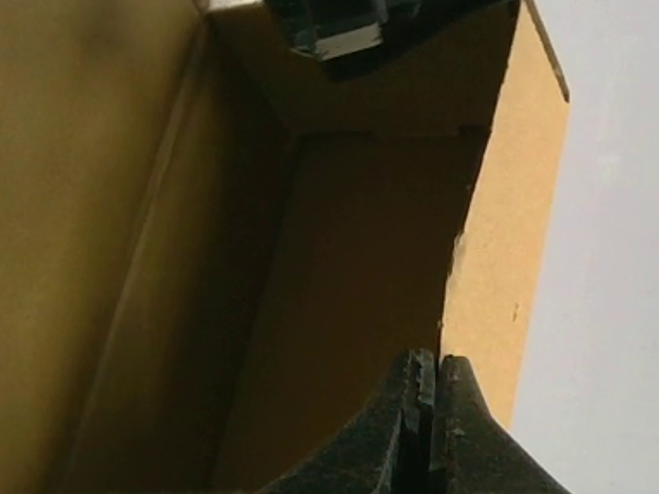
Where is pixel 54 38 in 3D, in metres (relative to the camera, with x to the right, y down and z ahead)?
(-0.053, -0.041, 0.161)

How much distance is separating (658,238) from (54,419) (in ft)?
1.743

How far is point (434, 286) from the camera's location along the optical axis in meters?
0.181

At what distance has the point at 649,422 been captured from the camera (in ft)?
2.008

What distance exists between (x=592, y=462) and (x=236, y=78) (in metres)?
0.558

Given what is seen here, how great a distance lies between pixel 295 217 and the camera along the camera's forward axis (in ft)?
0.697

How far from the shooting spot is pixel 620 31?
0.579 metres

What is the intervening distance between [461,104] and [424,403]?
0.316 ft

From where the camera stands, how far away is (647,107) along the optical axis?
57.8 cm

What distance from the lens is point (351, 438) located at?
0.319ft

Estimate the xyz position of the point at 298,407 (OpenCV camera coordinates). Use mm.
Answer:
(-7, 42, 197)

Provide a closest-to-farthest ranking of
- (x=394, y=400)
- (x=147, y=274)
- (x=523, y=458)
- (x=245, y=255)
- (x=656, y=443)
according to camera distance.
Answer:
(x=523, y=458) < (x=394, y=400) < (x=147, y=274) < (x=245, y=255) < (x=656, y=443)

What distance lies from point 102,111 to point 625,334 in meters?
0.541

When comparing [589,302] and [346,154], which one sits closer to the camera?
[346,154]

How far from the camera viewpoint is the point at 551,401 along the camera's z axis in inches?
25.36

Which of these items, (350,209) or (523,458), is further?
(350,209)

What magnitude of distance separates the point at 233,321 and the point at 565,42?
1.590 feet

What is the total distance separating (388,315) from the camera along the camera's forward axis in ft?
0.612

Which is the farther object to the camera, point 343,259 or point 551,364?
point 551,364

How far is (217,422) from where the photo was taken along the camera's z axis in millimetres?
208

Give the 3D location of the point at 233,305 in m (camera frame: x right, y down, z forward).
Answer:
(-0.025, 0.016, 0.208)

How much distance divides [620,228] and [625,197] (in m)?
0.026

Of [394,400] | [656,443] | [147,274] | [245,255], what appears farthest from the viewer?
[656,443]
